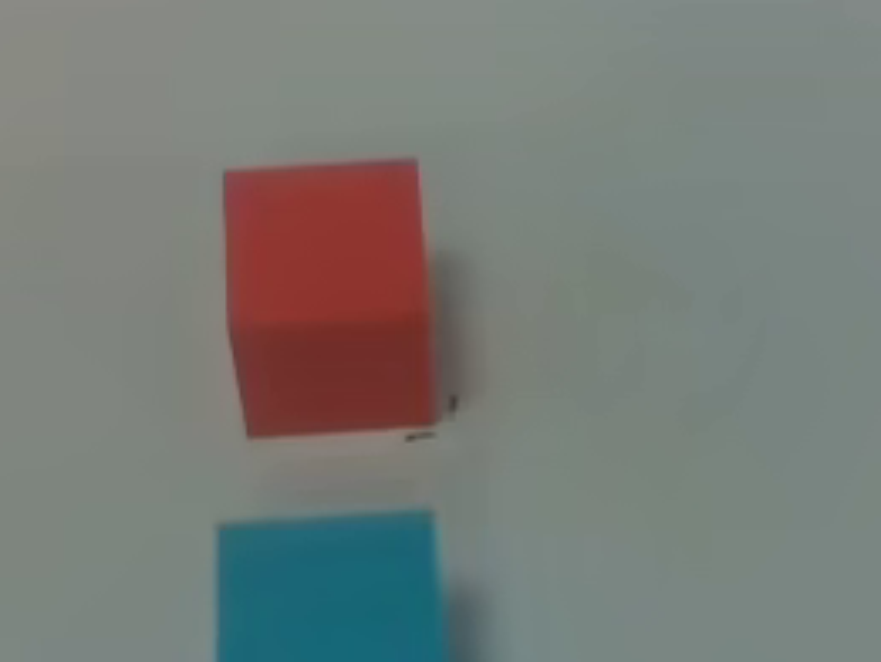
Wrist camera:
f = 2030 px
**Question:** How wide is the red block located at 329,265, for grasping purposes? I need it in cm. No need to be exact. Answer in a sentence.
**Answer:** Edge to edge, the red block located at 329,265 spans 4 centimeters.

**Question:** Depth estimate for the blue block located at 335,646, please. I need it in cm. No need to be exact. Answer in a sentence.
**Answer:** From where the picture was taken, the blue block located at 335,646 is about 36 centimeters away.

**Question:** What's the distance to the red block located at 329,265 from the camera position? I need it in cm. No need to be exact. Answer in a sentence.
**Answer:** The red block located at 329,265 appears at a camera distance of 41 centimeters.

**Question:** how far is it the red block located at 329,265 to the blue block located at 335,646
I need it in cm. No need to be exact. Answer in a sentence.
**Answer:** From the red block located at 329,265 to the blue block located at 335,646 it is 9 centimeters.

